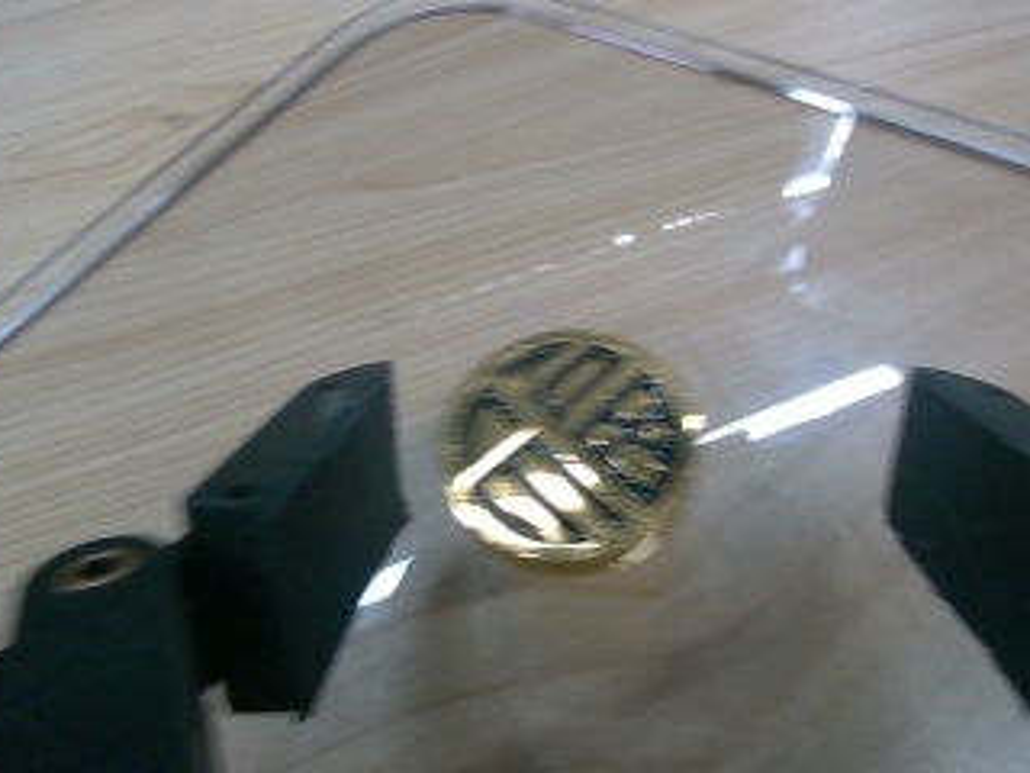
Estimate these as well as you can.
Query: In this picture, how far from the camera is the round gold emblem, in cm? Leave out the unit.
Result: 8.9
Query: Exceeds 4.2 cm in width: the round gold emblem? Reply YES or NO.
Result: NO.
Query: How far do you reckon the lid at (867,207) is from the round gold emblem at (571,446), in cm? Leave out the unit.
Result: 10.2
